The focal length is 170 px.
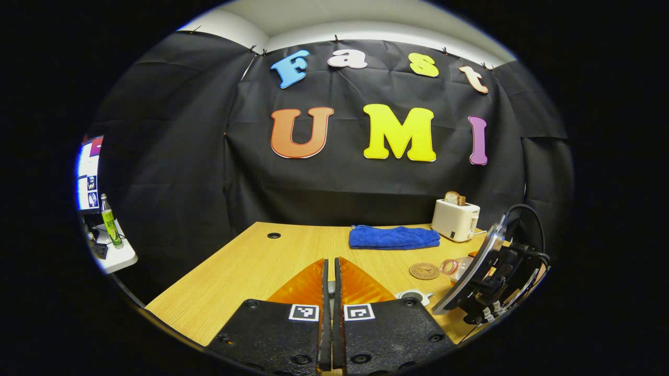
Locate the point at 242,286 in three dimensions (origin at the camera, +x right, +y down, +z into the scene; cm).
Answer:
(-18.9, 22.7, 25.8)

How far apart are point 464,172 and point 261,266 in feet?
2.956

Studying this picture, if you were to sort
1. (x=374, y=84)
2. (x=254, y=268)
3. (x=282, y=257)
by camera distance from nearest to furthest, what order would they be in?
(x=254, y=268)
(x=282, y=257)
(x=374, y=84)

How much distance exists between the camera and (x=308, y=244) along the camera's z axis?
516 millimetres

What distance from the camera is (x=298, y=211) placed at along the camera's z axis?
27.73 inches

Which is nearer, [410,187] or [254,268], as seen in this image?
[254,268]

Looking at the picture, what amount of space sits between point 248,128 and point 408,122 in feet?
2.419

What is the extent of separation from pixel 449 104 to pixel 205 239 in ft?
4.557

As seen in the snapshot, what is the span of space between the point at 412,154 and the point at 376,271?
1.763 ft

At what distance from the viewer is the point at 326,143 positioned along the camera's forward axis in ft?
2.206

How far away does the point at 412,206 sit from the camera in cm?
66.2

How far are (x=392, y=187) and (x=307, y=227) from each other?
1.303 ft

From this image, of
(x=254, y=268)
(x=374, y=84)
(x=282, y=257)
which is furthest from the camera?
(x=374, y=84)

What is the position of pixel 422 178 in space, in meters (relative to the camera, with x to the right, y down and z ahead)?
(0.378, -0.059, 0.638)

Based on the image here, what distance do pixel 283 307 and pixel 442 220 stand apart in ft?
2.241

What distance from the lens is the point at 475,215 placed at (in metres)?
0.438

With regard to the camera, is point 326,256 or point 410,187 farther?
point 410,187

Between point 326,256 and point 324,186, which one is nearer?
point 326,256

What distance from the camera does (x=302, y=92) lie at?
683 mm

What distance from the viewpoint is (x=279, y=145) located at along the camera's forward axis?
683 millimetres

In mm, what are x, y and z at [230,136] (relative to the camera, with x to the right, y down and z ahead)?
(-504, -307, 667)

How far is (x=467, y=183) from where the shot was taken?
2.028 ft

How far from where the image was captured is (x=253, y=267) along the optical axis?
342 mm
